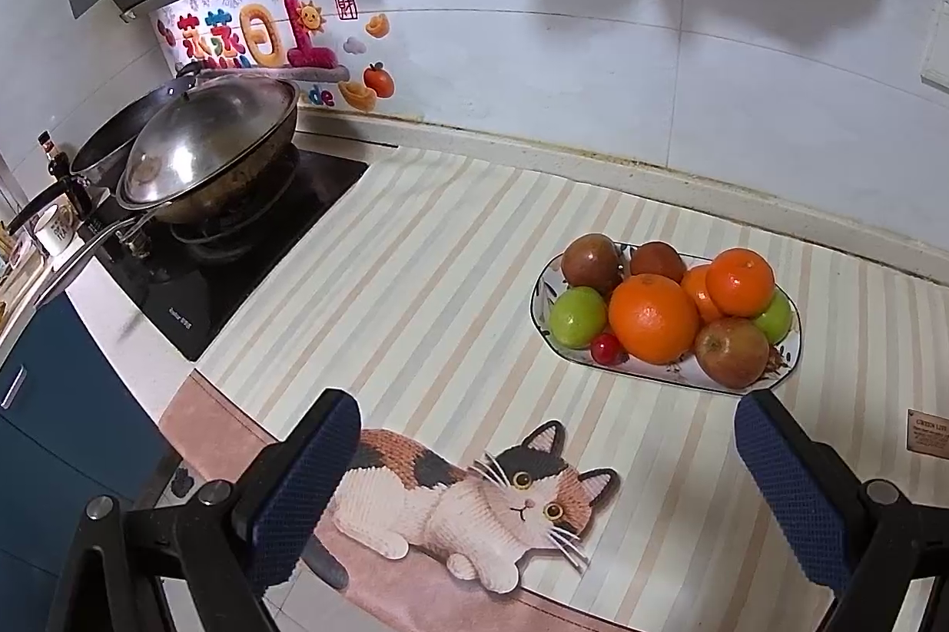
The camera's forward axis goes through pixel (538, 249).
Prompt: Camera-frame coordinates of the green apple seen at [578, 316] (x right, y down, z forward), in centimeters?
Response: (3.0, 5.5, 43.0)

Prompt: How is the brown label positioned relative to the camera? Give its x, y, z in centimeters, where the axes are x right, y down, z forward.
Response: (41.8, 19.6, 35.2)

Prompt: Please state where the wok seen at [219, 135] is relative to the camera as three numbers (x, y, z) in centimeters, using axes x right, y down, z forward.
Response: (-43.4, -16.0, 50.5)

